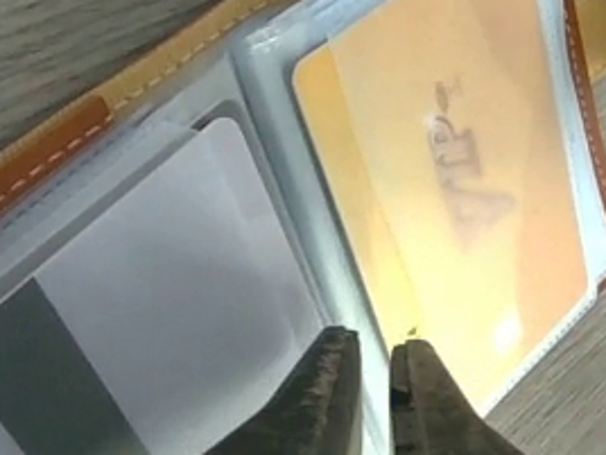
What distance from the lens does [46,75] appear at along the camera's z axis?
0.412 ft

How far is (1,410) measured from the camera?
0.120m

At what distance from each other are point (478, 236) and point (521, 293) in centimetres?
2.0

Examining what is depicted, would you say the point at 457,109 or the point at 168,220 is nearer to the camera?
the point at 168,220

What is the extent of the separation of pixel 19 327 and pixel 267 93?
46 mm

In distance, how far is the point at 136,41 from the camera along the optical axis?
13.4cm

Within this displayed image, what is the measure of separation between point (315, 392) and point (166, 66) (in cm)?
5.0

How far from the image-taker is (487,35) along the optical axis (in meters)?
0.167

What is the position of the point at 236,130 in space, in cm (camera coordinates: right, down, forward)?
(-0.9, -1.3, 13.7)

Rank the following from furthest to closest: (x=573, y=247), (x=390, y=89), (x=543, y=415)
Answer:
1. (x=543, y=415)
2. (x=573, y=247)
3. (x=390, y=89)

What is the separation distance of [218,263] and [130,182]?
1.8 centimetres

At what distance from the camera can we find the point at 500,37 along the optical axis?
170 mm

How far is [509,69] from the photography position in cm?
17.3

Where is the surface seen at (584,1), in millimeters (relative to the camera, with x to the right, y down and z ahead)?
(58, -46, 195)

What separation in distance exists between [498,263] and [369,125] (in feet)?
0.153

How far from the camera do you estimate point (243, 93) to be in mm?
137

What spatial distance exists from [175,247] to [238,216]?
11 millimetres

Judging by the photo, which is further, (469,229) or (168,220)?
(469,229)

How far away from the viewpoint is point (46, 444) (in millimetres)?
125

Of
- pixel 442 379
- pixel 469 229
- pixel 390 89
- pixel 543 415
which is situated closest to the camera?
pixel 442 379

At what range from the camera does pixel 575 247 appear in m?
0.201

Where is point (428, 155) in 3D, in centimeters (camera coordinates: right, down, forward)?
(2.1, -1.2, 16.3)

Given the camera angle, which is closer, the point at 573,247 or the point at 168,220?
the point at 168,220
